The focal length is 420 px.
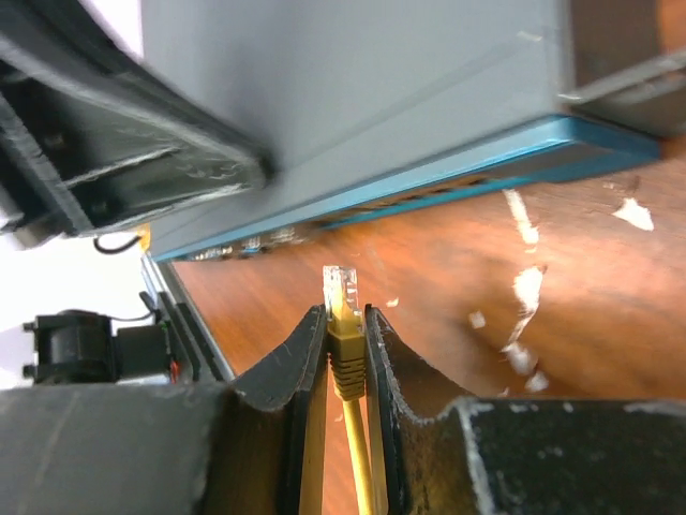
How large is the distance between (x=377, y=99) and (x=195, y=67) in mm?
199

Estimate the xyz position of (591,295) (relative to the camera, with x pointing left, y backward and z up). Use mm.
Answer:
(-64, -112, -8)

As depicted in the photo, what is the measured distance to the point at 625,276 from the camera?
0.343ft

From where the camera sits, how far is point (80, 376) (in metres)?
0.42

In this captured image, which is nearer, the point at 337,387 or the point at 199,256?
the point at 337,387

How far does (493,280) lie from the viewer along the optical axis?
13.8cm

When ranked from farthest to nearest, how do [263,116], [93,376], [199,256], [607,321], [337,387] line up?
[93,376] → [199,256] → [263,116] → [337,387] → [607,321]

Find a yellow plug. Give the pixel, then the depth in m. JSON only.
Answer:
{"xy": [343, 295], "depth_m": 0.134}

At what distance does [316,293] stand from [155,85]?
0.414 ft

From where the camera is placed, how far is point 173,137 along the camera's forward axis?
151mm

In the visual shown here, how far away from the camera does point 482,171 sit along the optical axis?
0.306 ft

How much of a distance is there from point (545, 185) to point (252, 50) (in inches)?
5.52

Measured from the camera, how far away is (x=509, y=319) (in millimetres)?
133

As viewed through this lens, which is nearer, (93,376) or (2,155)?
(2,155)

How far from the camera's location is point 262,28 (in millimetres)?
178

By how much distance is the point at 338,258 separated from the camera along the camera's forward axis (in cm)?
21.6

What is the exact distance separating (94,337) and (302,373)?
1.480 feet

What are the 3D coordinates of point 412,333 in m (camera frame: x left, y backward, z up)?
(-0.025, -0.172, -0.028)
